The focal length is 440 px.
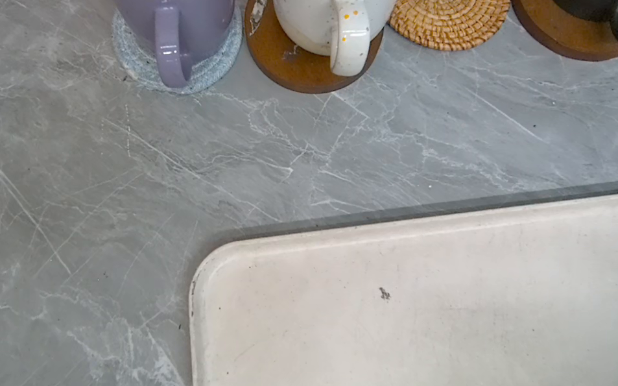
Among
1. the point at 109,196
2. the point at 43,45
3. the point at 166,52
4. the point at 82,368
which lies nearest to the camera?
the point at 166,52

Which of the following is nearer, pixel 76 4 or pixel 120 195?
pixel 120 195

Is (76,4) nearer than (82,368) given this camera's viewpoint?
No

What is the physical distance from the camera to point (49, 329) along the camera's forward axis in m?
0.280

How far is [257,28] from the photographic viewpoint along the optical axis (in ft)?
1.092

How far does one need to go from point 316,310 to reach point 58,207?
19.6 cm

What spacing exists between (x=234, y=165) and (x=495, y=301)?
19.6 cm

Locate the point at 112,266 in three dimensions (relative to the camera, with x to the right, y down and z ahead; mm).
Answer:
(-137, 48, 293)

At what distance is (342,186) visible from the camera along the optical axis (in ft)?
1.044

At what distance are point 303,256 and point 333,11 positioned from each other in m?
0.149

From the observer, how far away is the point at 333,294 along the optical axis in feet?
0.973

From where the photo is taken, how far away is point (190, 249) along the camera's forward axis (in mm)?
300

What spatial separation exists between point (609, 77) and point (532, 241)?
143mm

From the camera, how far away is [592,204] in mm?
316

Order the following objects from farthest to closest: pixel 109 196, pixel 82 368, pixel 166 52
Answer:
pixel 109 196
pixel 82 368
pixel 166 52

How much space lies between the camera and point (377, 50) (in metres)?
0.336

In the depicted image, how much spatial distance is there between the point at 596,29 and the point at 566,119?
71mm

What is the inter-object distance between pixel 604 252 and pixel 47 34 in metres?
0.441

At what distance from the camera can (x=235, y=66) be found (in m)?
0.337

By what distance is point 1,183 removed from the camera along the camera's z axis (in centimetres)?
30.1

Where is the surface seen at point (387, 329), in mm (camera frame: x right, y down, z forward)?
(49, 82, 294)

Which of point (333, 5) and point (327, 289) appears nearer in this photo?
point (333, 5)

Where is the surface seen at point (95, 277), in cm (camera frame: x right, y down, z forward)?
(-14.9, 5.5, 29.0)
